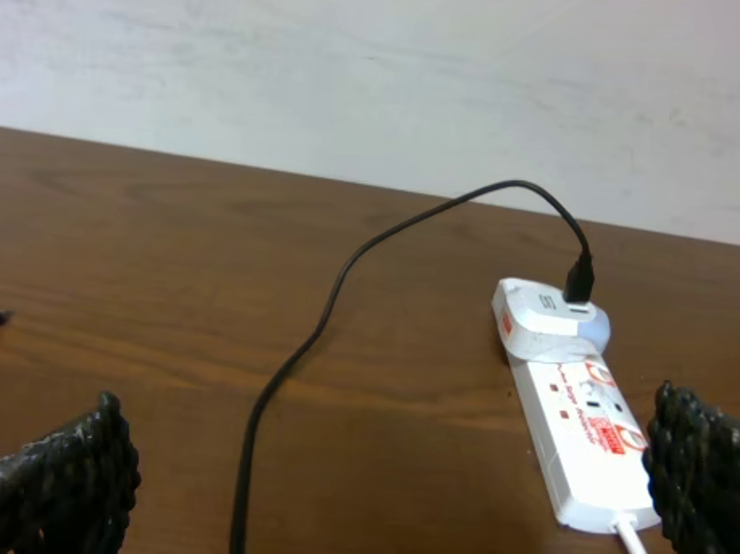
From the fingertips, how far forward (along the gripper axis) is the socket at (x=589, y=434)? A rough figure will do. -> 156 millimeters
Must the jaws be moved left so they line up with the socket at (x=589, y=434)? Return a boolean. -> false
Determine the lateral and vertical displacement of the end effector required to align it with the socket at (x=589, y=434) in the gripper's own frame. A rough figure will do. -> 117 millimeters to the right / 139 millimeters down
